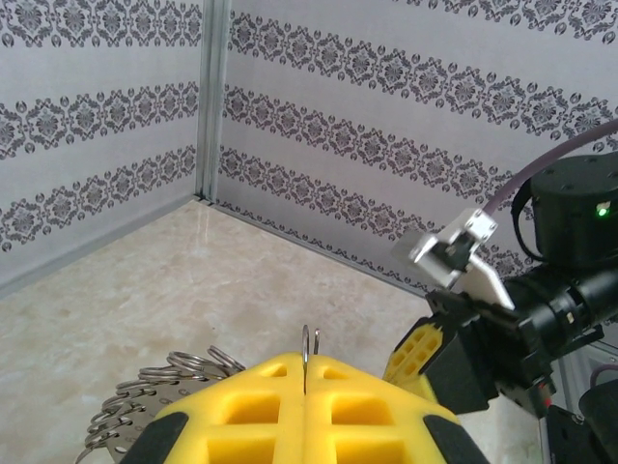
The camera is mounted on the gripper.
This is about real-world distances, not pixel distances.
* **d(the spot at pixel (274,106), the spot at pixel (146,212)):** 33.6 centimetres
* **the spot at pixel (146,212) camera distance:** 77.3 centimetres
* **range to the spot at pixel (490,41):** 56.0 centimetres
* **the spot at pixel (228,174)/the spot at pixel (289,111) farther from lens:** the spot at pixel (228,174)
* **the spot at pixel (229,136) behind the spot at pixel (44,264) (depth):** 23.8 centimetres
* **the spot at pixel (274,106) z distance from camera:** 75.6 centimetres
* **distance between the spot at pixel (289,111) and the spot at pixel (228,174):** 22.0 centimetres
